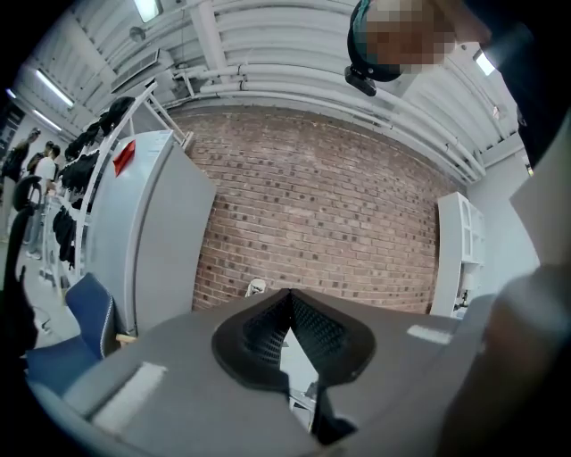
**Question:** For this image, is the camera closer to point (169, 282) or not, when compared with the brick wall at (330, 215)?
**Answer:** Yes.

**Question:** From this vantage point, how far off is the cup at (256, 286) (centimetres)?
**Answer:** 73.5

**Question:** Point (299, 296) and point (244, 144): which of them is farther from the lens?
**Answer:** point (244, 144)

**Question:** What's the z-distance of point (338, 236) from the camera (centimetres)?
**Answer:** 91.1

**Question:** How far away from the viewer does point (260, 145) sit (centimetres)?
**Answer:** 100.1

